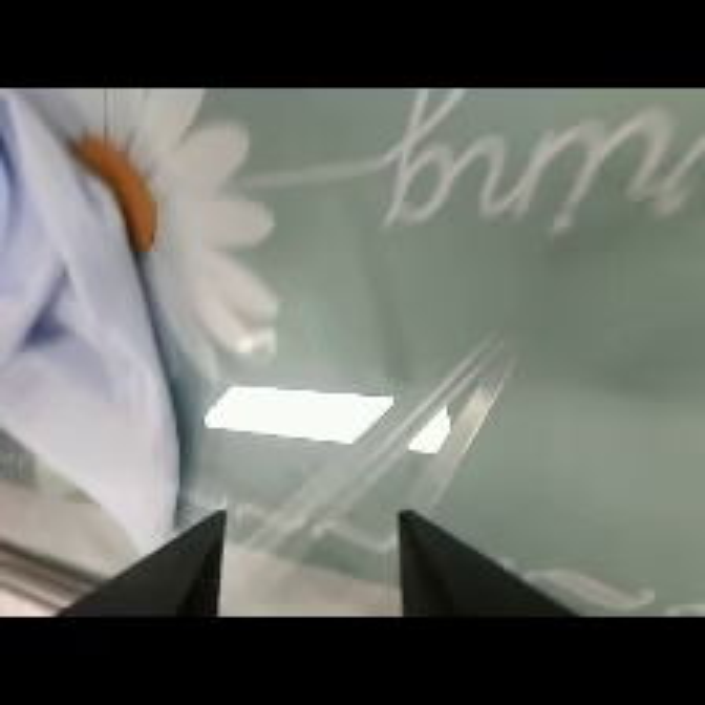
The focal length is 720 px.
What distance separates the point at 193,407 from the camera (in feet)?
0.852

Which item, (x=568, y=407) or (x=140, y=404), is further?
(x=140, y=404)

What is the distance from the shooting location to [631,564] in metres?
0.183

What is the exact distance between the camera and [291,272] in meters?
0.199

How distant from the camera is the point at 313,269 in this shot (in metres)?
0.194

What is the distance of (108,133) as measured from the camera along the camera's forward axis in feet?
0.702

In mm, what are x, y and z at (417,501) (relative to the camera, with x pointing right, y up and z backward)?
(33, -33, -216)

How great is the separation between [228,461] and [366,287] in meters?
0.103

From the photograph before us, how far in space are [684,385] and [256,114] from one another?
11.7cm

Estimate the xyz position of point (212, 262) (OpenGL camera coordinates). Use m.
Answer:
(-0.028, 0.039, -0.216)

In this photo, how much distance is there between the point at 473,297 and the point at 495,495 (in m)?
0.059

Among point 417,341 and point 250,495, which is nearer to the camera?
point 417,341

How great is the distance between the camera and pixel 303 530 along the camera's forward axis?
258mm

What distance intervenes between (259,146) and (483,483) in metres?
0.107

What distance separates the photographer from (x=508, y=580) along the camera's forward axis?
14.8 centimetres

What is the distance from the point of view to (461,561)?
6.24 inches

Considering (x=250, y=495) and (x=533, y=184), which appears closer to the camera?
(x=533, y=184)

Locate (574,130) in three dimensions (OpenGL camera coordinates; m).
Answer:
(0.051, 0.050, -0.138)

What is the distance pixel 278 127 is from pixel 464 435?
0.092 meters

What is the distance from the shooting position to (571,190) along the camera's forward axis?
14.4 cm
